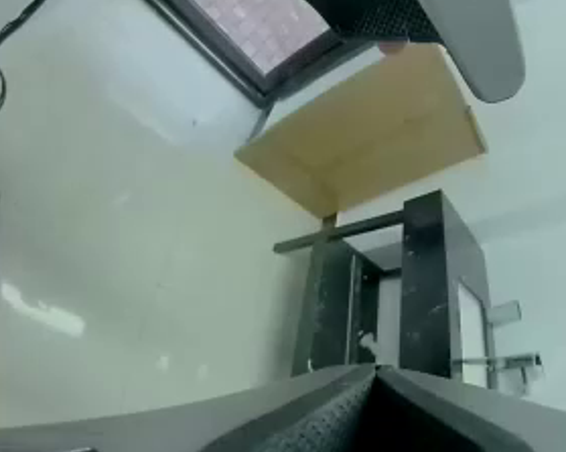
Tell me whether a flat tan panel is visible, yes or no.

Yes

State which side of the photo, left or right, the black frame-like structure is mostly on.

Right

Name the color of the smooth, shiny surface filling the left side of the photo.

Whitish

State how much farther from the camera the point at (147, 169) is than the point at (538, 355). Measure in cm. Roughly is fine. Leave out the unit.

61

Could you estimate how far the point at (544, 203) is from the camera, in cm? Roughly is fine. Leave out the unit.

99

